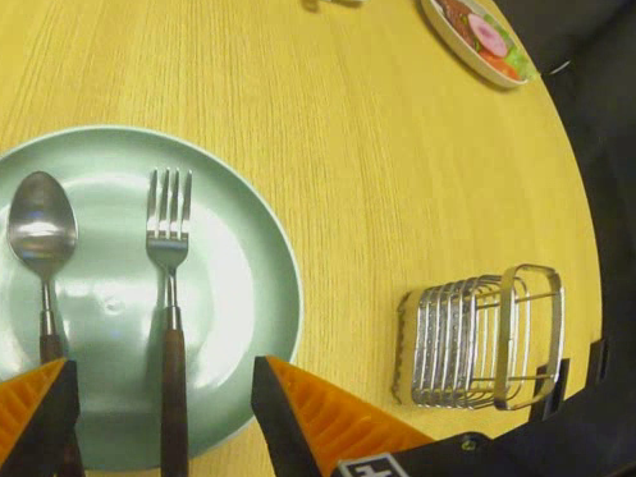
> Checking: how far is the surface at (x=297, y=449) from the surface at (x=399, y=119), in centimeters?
35.4 cm.
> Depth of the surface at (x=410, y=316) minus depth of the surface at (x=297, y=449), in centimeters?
21.3 cm.
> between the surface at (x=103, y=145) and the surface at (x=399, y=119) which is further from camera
The surface at (x=399, y=119).
